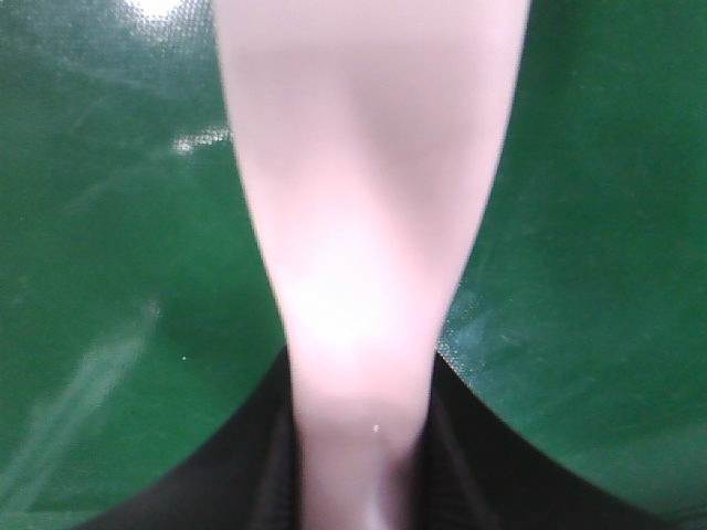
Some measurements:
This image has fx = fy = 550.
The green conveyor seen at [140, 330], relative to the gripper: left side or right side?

Looks like left.

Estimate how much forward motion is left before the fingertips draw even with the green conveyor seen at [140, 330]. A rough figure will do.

4 centimeters in the pointing direction.

